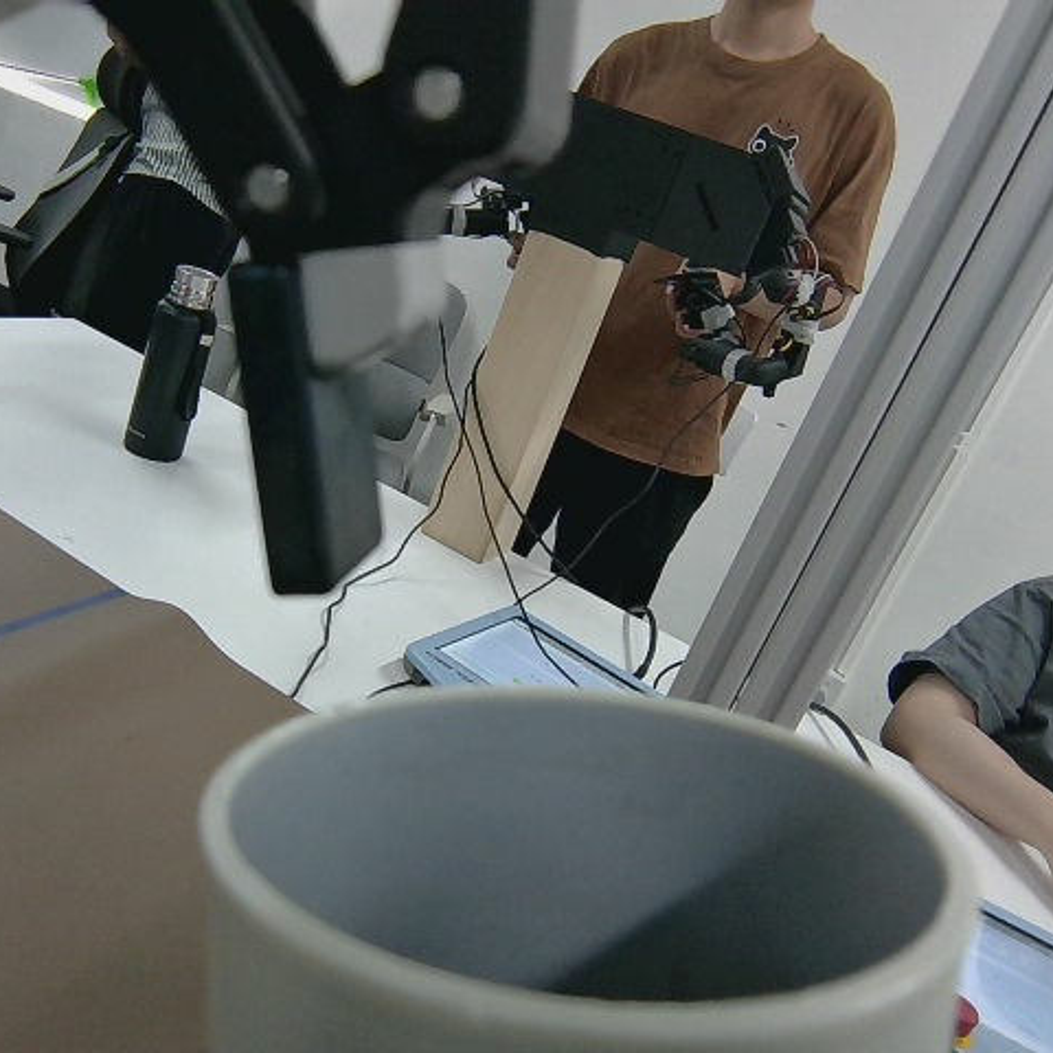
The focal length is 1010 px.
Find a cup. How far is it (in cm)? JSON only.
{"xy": [470, 872], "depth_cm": 15.1}
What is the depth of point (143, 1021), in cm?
41.6
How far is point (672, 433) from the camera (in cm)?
155.0
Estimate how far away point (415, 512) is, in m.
1.346
